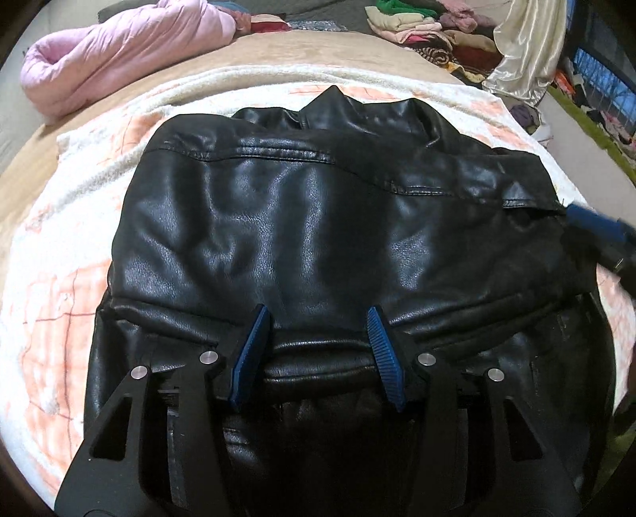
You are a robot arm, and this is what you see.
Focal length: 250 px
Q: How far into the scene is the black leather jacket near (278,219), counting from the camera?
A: 13.2 centimeters
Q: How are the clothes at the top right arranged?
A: They are folded and stacked in piles.
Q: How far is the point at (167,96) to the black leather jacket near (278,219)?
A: 34.0 centimeters
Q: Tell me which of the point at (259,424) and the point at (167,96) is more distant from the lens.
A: The point at (167,96)
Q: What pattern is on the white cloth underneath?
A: orange-pink checks or lines
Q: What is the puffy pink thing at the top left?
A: rolled-up padded fabric
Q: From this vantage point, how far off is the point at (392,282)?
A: 12.7 centimeters
